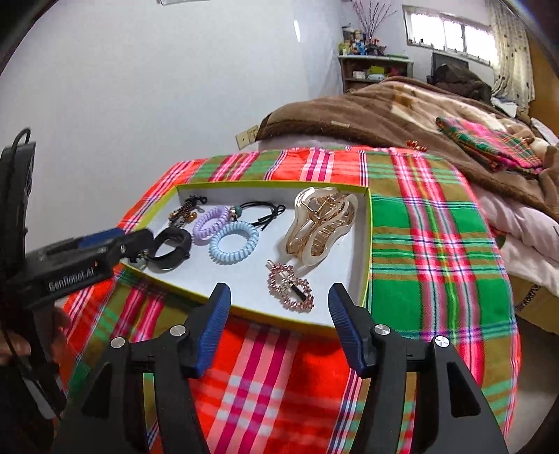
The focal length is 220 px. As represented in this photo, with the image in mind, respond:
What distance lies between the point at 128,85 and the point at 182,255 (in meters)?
0.85

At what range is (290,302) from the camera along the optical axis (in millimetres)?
171

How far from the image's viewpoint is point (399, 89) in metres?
0.70

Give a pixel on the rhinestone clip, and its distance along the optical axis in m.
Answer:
(291, 288), 0.180 m

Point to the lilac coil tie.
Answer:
(210, 224)

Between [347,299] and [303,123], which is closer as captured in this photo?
[347,299]

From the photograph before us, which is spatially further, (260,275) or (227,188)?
(227,188)

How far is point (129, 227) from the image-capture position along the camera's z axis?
1.015 feet

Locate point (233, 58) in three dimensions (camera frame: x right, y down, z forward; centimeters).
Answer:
(-23.8, -94.4, 84.8)

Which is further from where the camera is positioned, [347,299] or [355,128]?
[355,128]

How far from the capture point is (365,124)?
0.41m

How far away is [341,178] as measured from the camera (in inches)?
10.86

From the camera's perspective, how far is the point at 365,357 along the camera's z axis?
6.5cm

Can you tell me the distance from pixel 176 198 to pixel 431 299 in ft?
1.15

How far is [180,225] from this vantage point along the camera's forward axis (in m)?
0.27

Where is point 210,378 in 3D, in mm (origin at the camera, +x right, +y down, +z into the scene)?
(-54, 113, 135)

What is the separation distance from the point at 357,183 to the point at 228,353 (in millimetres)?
247

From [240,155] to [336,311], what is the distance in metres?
0.36

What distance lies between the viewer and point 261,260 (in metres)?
0.21
